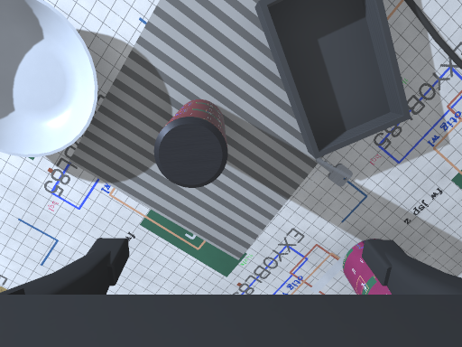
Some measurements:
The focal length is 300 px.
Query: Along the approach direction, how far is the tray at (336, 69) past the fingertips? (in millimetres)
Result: 250 mm
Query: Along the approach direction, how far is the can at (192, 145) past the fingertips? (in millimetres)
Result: 116 mm
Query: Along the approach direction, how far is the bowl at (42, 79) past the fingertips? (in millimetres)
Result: 245 mm
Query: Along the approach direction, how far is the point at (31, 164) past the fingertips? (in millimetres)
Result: 247 mm
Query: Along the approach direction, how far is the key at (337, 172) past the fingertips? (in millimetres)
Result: 248 mm
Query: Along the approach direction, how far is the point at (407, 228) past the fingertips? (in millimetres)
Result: 252 mm
